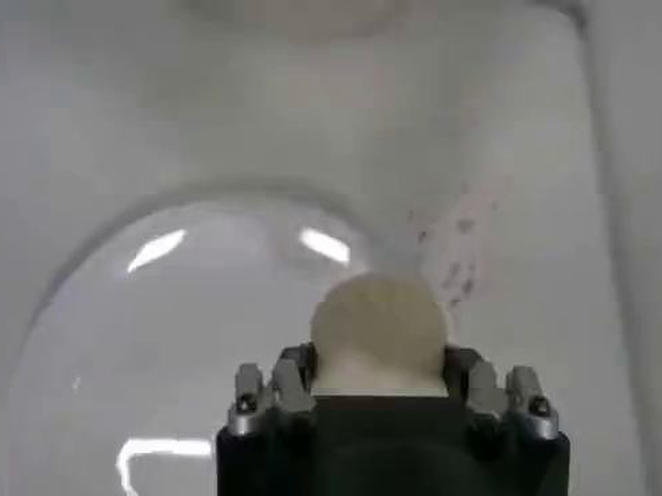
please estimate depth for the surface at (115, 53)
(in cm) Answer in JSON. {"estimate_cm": 37.6}
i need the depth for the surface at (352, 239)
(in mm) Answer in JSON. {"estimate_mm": 367}
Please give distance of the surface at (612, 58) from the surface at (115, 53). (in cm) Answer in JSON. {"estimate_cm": 45.5}
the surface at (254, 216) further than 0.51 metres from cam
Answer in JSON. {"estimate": false}
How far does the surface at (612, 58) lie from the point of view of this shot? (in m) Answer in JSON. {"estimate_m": 0.422}
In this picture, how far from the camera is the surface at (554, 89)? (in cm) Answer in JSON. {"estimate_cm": 42.0}
